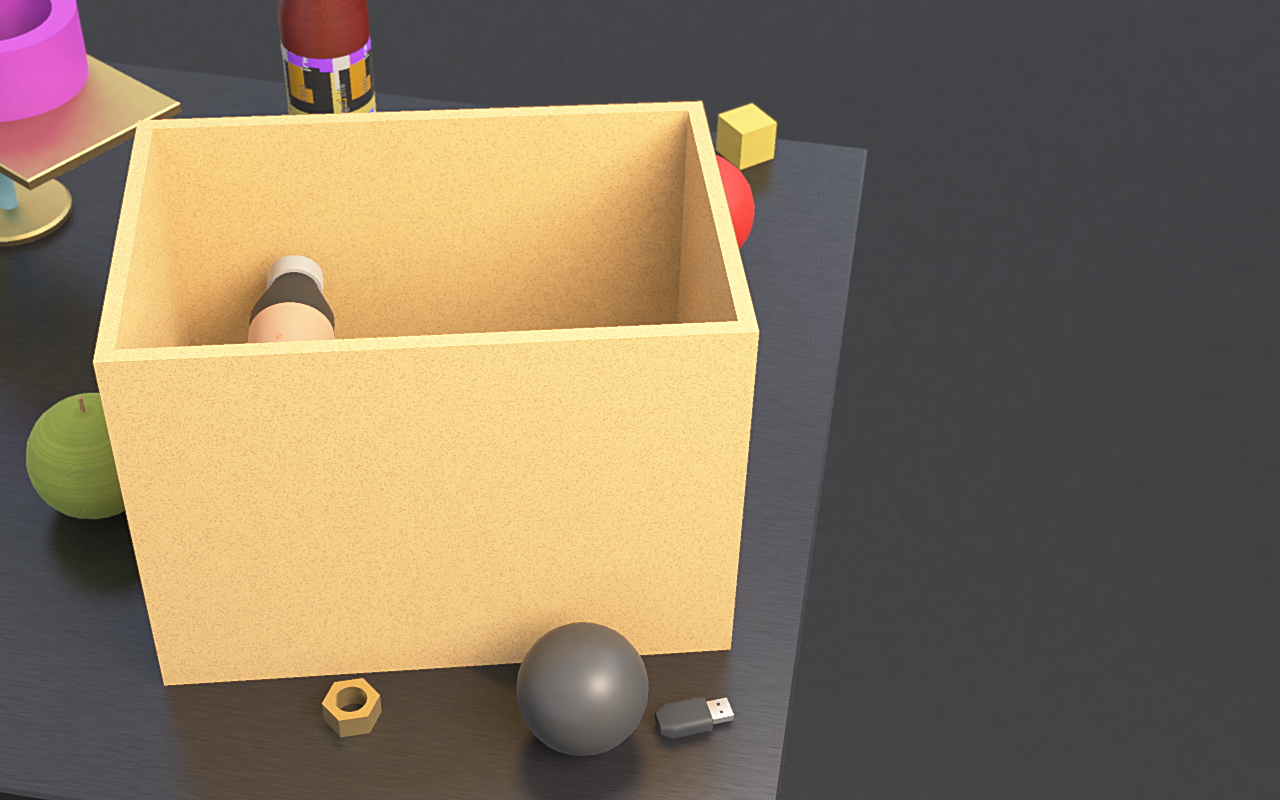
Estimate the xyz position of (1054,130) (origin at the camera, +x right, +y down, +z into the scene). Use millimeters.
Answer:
(661, -430, 2905)

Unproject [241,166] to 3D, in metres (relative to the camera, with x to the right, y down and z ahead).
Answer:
(-0.213, -0.125, 0.976)

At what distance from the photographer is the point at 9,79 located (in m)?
1.129

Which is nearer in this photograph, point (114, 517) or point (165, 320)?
point (165, 320)

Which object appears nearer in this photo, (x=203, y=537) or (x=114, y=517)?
(x=203, y=537)

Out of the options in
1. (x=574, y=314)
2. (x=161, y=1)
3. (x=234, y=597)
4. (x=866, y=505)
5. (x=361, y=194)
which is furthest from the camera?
(x=161, y=1)

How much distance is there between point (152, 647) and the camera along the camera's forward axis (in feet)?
3.195

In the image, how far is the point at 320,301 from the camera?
96.4 centimetres

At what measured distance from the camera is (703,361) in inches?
33.39

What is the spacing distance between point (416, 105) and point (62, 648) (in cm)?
56.7

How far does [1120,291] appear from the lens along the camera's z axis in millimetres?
2588

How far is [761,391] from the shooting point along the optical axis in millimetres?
1147

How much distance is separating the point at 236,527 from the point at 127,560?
0.166 meters

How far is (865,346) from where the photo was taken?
247.9 cm

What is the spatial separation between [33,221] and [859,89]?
6.361 ft

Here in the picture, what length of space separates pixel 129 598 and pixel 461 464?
244mm

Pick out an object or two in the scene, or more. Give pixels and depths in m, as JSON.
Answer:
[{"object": "nut", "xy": [351, 696], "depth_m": 0.945}, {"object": "plug", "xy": [692, 716], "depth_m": 0.936}]

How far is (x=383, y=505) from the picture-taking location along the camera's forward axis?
2.909 ft
